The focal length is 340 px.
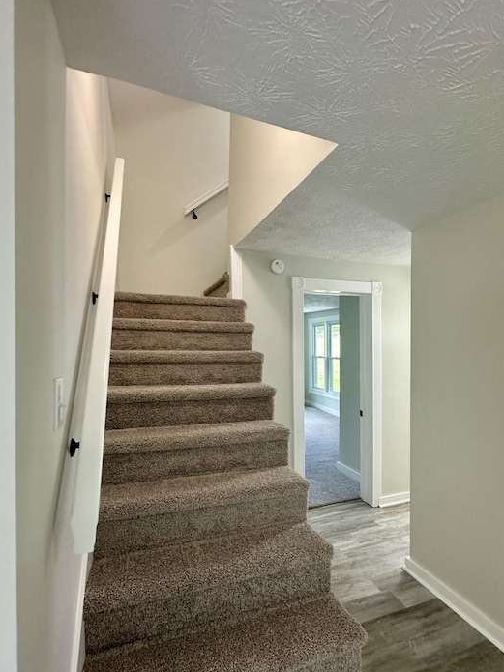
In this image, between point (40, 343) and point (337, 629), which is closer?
point (40, 343)

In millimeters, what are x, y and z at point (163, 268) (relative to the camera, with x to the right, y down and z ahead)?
(-882, -660, 3474)

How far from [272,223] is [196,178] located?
75.6 inches

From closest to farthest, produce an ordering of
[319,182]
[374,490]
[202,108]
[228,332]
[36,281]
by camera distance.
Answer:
[36,281] → [319,182] → [228,332] → [374,490] → [202,108]

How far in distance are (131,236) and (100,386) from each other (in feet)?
9.15

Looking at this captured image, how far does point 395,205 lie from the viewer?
70.0 inches

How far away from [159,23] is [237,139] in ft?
7.01

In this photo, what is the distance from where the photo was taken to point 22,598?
1.84 feet

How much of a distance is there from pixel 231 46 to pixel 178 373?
1.50 meters

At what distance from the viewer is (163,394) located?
171cm

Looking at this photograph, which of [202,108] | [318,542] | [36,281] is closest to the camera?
[36,281]

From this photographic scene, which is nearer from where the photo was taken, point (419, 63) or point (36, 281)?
point (36, 281)

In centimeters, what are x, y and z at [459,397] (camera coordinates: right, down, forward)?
(112, 34, 180)

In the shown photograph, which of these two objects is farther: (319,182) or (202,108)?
(202,108)

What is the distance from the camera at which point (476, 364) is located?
5.60 ft

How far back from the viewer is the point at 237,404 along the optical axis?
1873mm

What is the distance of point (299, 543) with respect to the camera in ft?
4.32

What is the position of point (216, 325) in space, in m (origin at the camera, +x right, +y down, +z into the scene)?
(-0.24, -0.06, 2.32)

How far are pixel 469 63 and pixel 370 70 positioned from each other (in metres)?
0.24

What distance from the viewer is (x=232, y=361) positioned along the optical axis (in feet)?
7.02

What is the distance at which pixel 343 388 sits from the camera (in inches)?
149

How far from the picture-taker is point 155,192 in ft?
11.4

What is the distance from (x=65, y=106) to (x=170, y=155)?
282 cm
